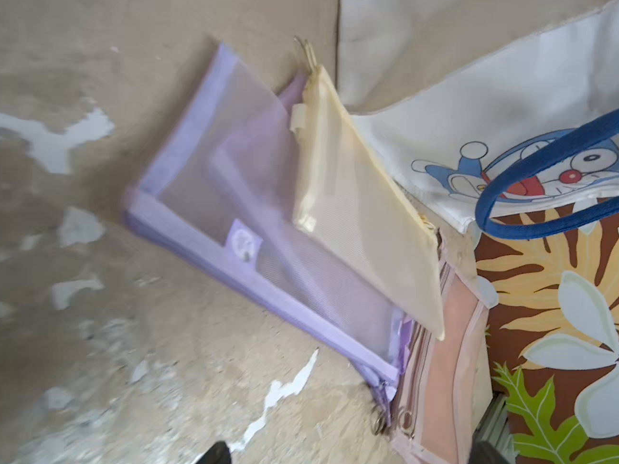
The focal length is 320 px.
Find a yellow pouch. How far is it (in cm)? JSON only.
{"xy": [361, 220], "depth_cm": 23.2}
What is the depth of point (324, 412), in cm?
22.2
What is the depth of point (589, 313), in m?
0.523
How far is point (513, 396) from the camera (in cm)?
60.7
